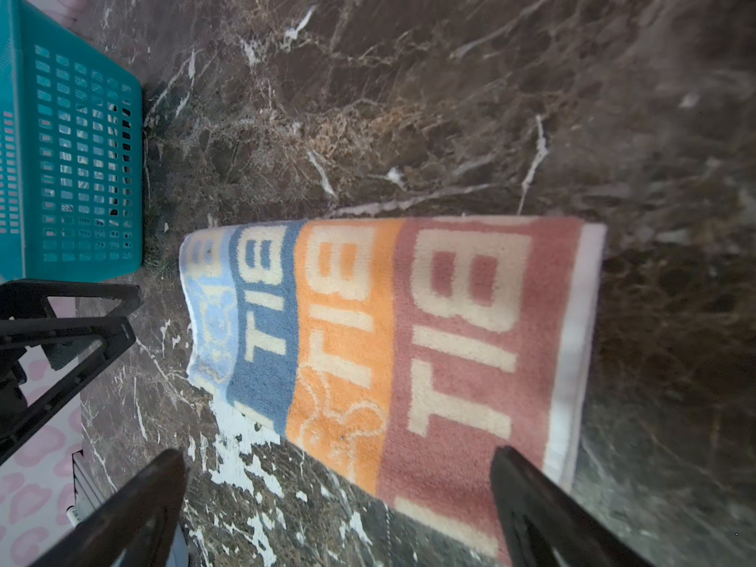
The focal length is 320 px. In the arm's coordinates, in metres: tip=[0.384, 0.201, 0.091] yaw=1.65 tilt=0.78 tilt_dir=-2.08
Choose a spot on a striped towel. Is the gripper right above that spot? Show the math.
Striped towel: pixel (397, 339)
Going straight down, the gripper lands at: (424, 395)
Error right in the image ≈ -0.012 m
Error up in the image ≈ 0.023 m
Image right, in the arm's axes = (cos(yaw), sin(yaw)) = (cos(1.65), sin(1.65)) = (-0.079, 0.997)
Image up, in the arm's axes = (-sin(yaw), cos(yaw)) = (-0.997, -0.079)
Move = error right × image right + error up × image up = -0.012 × (-0.079, 0.997) + 0.023 × (-0.997, -0.079) = (-0.022, -0.014) m
Target = tip + move = (0.384, 0.201) + (-0.022, -0.014) = (0.362, 0.187) m
Distance to move = √((-0.022)² + (-0.014)²) = 0.026 m
Lined up (within 0.02 m)? 0.026 ≥ 0.02, so no
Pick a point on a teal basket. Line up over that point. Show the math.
Teal basket: pixel (56, 101)
Going straight down, the gripper lands at: (424, 395)
Error right in the image ≈ -0.305 m
Error up in the image ≈ 0.187 m
Image right, in the arm's axes = (cos(yaw), sin(yaw)) = (cos(1.65), sin(1.65)) = (-0.079, 0.997)
Image up, in the arm's axes = (-sin(yaw), cos(yaw)) = (-0.997, -0.079)
Move = error right × image right + error up × image up = -0.305 × (-0.079, 0.997) + 0.187 × (-0.997, -0.079) = (-0.162, -0.319) m
Target = tip + move = (0.384, 0.201) + (-0.162, -0.319) = (0.222, -0.118) m
Distance to move = √((-0.162)² + (-0.319)²) = 0.358 m
Lined up before moving (within 0.02 m)? 0.358 ≥ 0.02, so no
